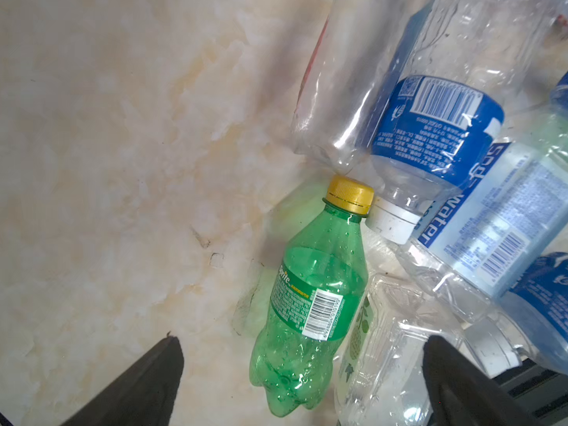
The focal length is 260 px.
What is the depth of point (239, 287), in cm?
22.8
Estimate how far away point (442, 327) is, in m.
0.167
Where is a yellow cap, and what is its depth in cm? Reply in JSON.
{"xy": [350, 195], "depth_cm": 16.4}
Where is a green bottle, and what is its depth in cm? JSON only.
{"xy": [322, 278], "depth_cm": 16.1}
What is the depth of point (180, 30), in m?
0.193
